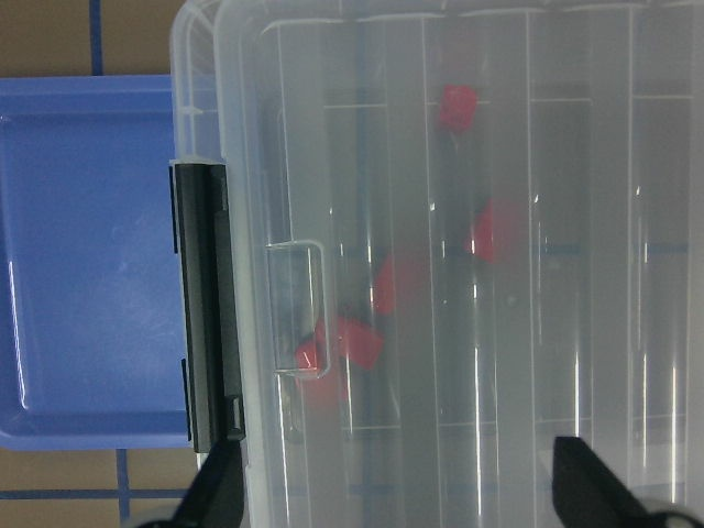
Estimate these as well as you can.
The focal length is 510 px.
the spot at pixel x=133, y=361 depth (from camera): 48.7 centimeters
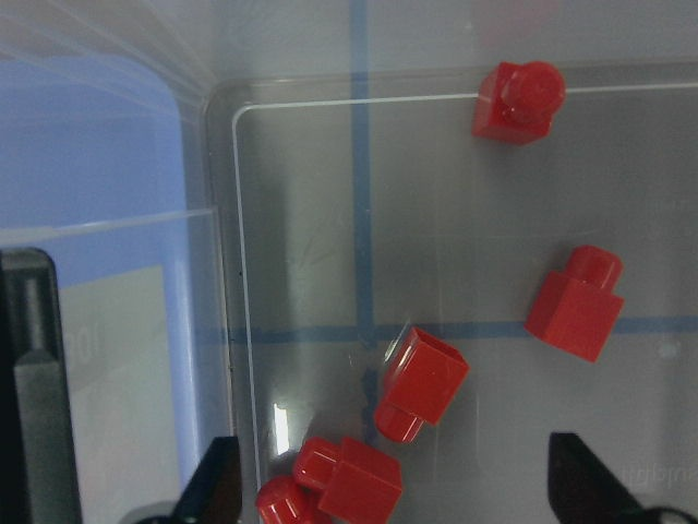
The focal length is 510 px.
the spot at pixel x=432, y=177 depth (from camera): 29.2 centimeters
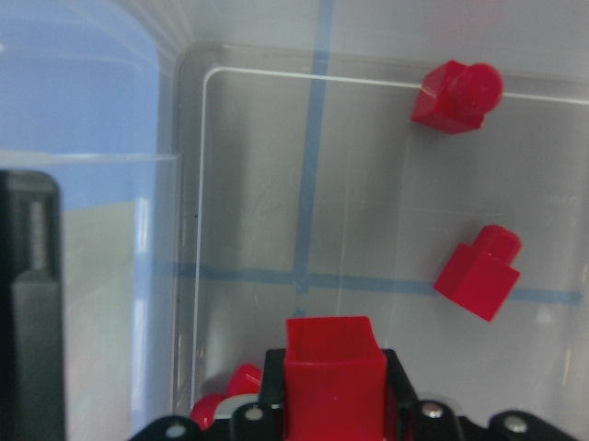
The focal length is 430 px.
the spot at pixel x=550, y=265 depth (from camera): 33.4 centimeters
